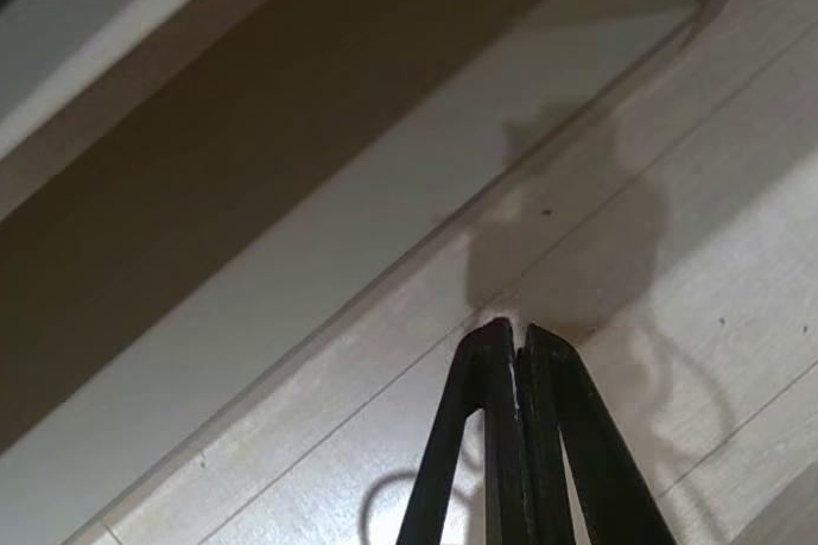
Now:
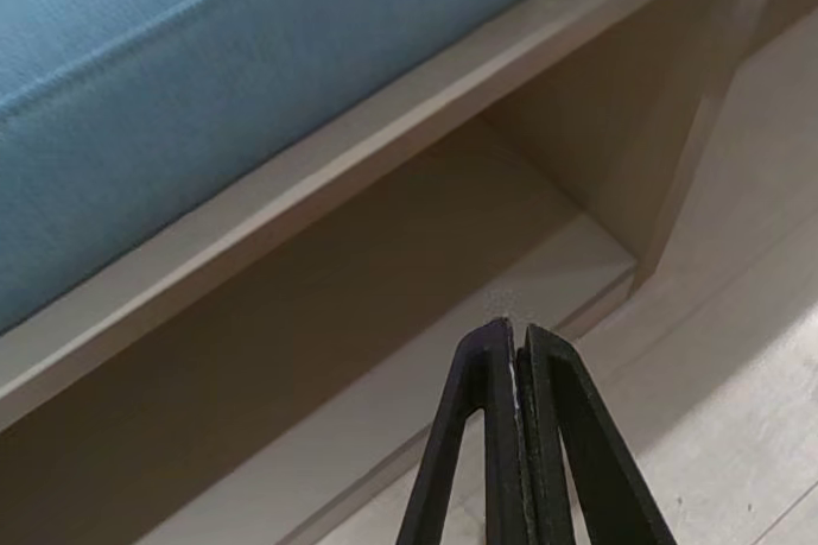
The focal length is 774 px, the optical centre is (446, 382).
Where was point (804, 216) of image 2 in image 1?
out of view
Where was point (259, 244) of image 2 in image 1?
[84, 124]
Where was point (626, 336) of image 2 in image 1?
[674, 105]
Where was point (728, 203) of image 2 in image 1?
out of view
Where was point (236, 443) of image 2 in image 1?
[179, 269]
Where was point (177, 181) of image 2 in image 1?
out of view
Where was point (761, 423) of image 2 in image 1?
out of view
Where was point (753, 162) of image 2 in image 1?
out of view
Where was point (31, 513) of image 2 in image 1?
out of view
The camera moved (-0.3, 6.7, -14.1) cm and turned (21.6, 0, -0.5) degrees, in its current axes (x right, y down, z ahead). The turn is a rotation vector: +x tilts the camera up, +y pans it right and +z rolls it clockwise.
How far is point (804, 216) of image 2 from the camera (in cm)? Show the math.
Same point in image 1: out of view, so can't triangulate
Depth ≈ 82.1 cm
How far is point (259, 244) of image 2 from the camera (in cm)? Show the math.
Same point in image 1: (84, 124)
Lens distortion: small
Corrected for the turn = (84, 124) rotated by (-21.6, 0, 0.5) degrees = (103, 422)
Shift in y = 422 - 244 = 178 px
Pixels from centre = 422 - 382 = 40 px
Depth = (focal length * move down - pixels from centre * move ahead) / shift = (774 * 6.7 - 40 * (-14.1)) / 178 = (5185.8 - (-564)) / 178 = 5749.8 / 178 = 32.3 cm
